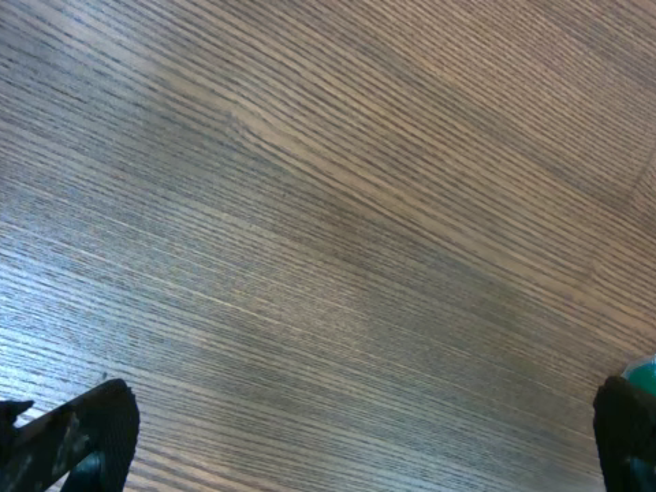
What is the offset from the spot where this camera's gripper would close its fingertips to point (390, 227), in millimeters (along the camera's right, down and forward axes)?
(17, -41, 81)

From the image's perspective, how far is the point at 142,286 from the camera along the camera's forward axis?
0.170 meters

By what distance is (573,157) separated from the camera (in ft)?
0.589

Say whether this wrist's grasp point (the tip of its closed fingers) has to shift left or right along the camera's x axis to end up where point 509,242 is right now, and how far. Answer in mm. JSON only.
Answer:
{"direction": "right", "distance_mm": 69}

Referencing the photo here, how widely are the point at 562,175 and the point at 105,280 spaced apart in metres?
0.186

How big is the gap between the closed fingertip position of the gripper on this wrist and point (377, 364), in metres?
0.092

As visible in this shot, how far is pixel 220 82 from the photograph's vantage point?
0.162 m

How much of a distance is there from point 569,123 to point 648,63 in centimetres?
4.5

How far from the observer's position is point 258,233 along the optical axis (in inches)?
6.76

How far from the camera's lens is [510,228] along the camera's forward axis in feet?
0.595

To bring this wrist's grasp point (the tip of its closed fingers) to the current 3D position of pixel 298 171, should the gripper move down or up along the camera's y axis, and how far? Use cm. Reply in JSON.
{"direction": "up", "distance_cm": 6.2}

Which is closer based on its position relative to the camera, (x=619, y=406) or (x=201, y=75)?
(x=619, y=406)

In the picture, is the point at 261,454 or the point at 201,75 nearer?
the point at 201,75

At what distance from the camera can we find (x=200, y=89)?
0.162 meters

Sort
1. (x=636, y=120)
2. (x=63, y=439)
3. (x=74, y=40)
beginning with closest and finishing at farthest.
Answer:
(x=63, y=439), (x=74, y=40), (x=636, y=120)

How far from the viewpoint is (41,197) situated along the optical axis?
16.3cm

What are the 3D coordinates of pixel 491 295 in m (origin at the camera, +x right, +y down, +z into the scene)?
(0.070, 0.021, 0.185)

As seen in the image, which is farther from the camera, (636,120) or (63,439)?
(636,120)

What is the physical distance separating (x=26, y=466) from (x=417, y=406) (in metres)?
0.151

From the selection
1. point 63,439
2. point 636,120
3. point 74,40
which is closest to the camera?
point 63,439

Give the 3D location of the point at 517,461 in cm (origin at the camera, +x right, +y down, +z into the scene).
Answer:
(8.9, 10.1, 19.9)

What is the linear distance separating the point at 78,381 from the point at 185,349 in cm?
4.0

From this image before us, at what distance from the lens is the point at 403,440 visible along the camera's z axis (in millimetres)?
191

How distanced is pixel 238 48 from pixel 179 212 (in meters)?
0.062

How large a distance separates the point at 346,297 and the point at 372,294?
1.1 centimetres

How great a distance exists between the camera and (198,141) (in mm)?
164

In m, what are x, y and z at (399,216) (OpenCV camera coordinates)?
(0.029, -0.012, 0.176)
